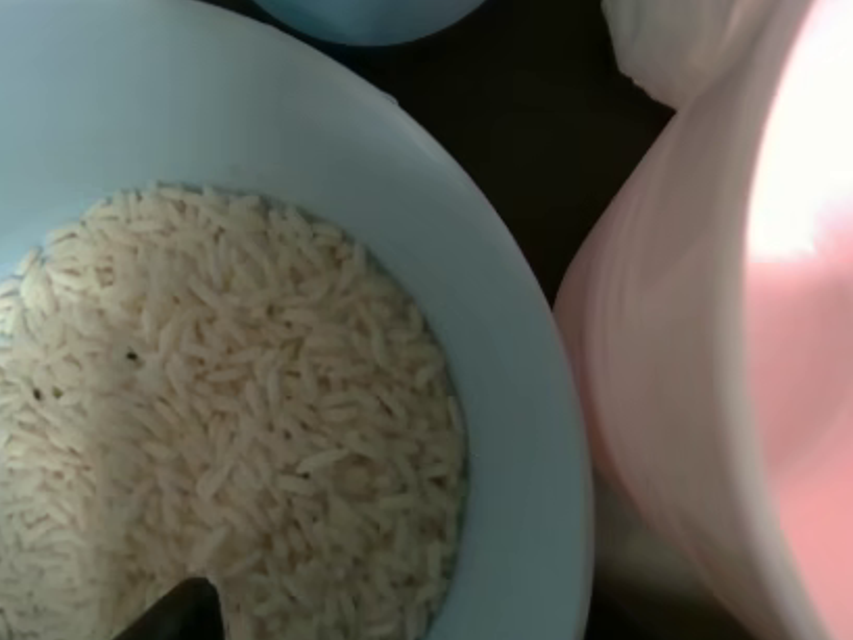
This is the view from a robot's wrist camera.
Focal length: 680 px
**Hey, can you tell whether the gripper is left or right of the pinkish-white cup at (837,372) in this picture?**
left

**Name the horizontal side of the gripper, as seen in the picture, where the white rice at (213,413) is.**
left

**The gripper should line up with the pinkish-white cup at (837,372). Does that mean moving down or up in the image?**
up

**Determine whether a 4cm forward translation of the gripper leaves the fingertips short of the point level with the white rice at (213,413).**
no

